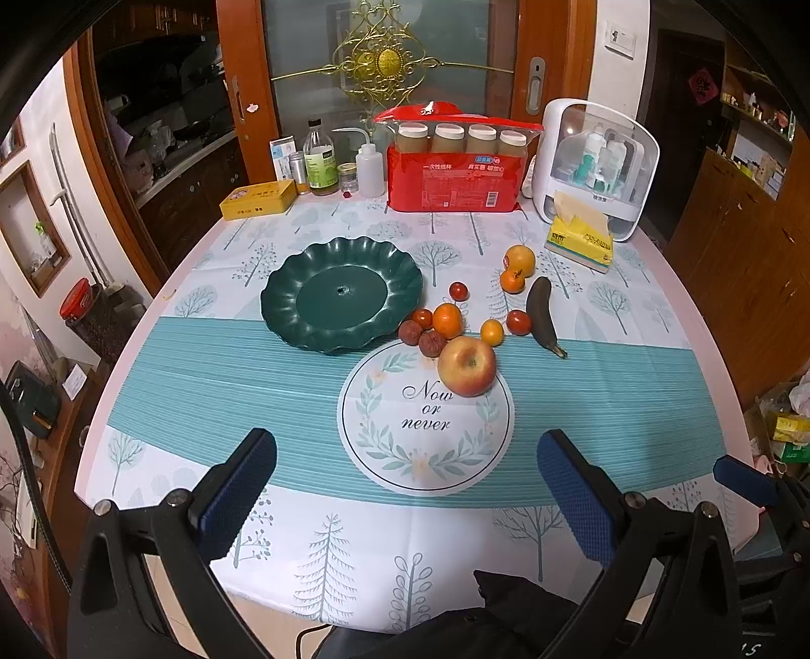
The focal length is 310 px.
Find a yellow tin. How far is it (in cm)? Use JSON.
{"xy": [258, 199], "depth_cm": 62.3}
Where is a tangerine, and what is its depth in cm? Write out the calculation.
Location: (448, 321)
Opposite edges: (432, 323), (462, 318)
Size in pixels = √((462 - 432)² + (323 - 318)²) = 30 px
Physical size ≈ 3.9 cm
Depth = focal length · physical size / size in pixels = 310 · 3.9 / 30 = 40.3 cm
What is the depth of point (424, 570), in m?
0.241
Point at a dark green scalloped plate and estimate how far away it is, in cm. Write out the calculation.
Location: (284, 299)
Opposite edges: (262, 316), (421, 273)
Size in pixels = √((421 - 262)² + (316 - 273)²) = 165 px
Physical size ≈ 24.3 cm
Depth = focal length · physical size / size in pixels = 310 · 24.3 / 165 = 45.7 cm
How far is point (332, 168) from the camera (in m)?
0.650
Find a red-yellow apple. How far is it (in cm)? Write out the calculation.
Location: (467, 366)
Opposite edges: (467, 336), (467, 397)
Size in pixels = 397 - 336 = 61 px
Physical size ≈ 6.8 cm
Depth = focal length · physical size / size in pixels = 310 · 6.8 / 61 = 34.6 cm
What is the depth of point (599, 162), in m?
0.499
